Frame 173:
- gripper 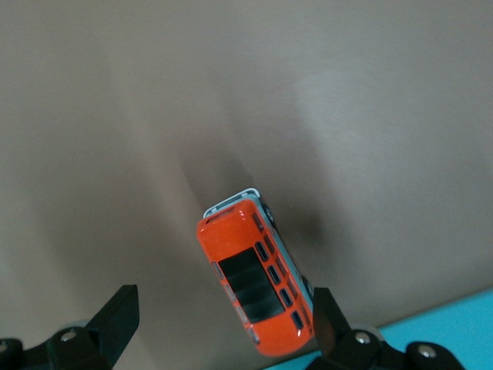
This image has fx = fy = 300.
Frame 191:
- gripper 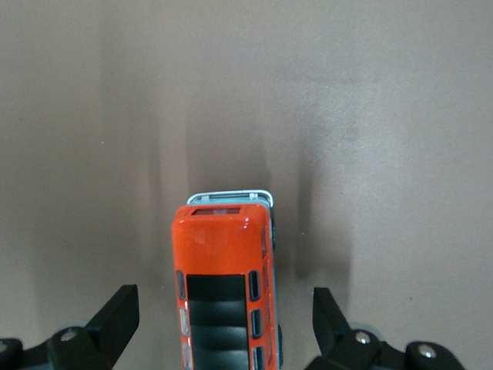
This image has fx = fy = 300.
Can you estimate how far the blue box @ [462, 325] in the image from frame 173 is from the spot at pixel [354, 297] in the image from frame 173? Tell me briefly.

I get 8.4 cm.

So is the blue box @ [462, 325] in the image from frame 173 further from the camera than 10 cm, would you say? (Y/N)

Y

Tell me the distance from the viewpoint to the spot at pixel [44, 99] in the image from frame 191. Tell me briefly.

18.3 cm from the camera.

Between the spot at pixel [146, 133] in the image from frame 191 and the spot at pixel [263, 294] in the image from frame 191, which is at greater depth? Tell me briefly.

Farther: the spot at pixel [146, 133] in the image from frame 191

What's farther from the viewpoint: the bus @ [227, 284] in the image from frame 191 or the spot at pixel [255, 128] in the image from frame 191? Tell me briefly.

The spot at pixel [255, 128] in the image from frame 191.

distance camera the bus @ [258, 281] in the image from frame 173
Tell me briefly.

It's about 18.7 cm away.

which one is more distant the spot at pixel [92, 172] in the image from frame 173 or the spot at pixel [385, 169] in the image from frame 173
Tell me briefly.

That's the spot at pixel [92, 172] in the image from frame 173.

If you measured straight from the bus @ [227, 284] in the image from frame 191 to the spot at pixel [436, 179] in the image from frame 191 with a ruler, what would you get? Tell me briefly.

~12.7 cm

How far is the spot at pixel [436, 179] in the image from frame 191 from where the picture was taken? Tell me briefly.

The depth is 16.3 cm.

